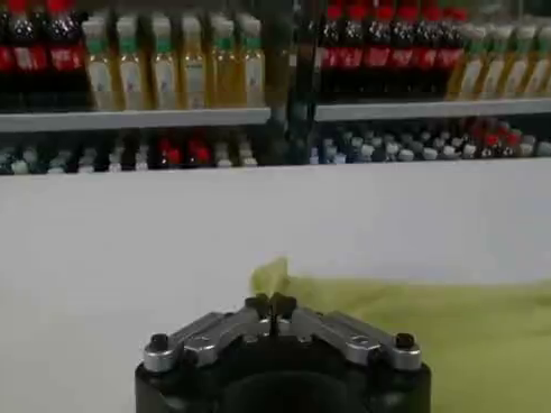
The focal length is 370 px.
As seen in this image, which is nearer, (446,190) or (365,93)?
(446,190)

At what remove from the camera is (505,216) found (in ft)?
1.402

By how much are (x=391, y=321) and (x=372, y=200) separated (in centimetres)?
17.7

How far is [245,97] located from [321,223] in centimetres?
65.8

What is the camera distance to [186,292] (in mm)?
283

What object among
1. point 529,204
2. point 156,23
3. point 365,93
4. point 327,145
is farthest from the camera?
point 327,145

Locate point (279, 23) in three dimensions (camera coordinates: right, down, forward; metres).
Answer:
(0.009, -0.418, 0.849)

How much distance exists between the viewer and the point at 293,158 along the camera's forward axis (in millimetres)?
954

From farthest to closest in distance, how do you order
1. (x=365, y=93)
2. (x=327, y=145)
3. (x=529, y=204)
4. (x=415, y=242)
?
(x=327, y=145), (x=365, y=93), (x=529, y=204), (x=415, y=242)

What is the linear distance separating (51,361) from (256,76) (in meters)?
0.837

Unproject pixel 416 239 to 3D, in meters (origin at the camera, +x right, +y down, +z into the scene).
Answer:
(0.137, 0.033, 0.373)

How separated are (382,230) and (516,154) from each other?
1133mm

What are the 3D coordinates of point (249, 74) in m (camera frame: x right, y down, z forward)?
(-0.066, -0.330, 0.930)

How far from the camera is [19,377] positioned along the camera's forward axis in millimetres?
209

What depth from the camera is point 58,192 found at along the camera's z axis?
39.0 centimetres

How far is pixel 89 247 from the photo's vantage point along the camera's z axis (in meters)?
0.317

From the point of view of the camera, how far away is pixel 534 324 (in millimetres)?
289

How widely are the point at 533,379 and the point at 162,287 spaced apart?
0.854 feet

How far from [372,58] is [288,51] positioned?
0.944 feet

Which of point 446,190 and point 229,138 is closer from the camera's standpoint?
point 446,190

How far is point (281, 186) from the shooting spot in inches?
17.35

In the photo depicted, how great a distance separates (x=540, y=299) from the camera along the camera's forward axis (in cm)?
31.1
